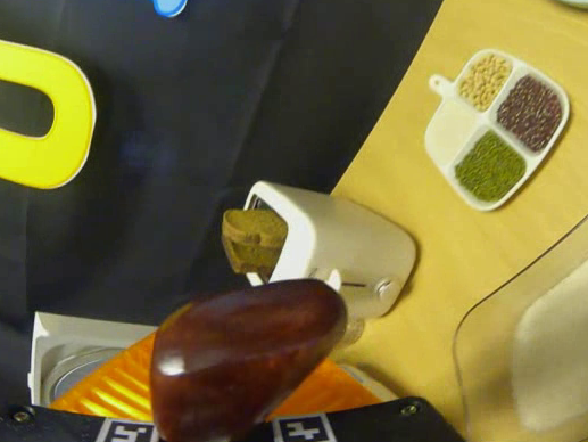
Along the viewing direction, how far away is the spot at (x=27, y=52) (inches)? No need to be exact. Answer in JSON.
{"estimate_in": 16}
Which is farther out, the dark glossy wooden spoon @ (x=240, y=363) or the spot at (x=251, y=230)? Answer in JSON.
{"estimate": "spot at (x=251, y=230)"}
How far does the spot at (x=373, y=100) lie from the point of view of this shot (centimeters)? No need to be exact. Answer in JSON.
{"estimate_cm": 59}
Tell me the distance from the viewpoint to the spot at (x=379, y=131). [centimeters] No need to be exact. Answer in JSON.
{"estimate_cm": 55}
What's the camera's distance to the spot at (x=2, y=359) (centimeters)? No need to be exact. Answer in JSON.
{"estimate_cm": 78}
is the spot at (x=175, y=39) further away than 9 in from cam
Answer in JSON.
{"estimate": true}
